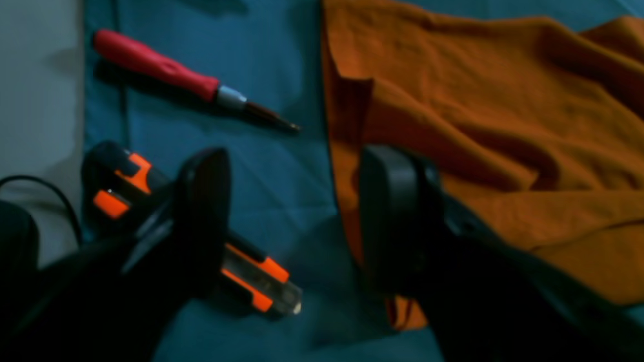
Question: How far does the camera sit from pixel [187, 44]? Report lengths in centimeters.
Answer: 24.9

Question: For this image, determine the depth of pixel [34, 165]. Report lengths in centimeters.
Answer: 21.5

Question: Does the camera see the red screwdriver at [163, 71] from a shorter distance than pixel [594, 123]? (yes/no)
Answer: Yes

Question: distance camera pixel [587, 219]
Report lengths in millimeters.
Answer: 271

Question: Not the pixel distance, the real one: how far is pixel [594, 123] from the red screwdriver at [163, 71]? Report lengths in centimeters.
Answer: 33.2

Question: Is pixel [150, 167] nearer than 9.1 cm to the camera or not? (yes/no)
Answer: No

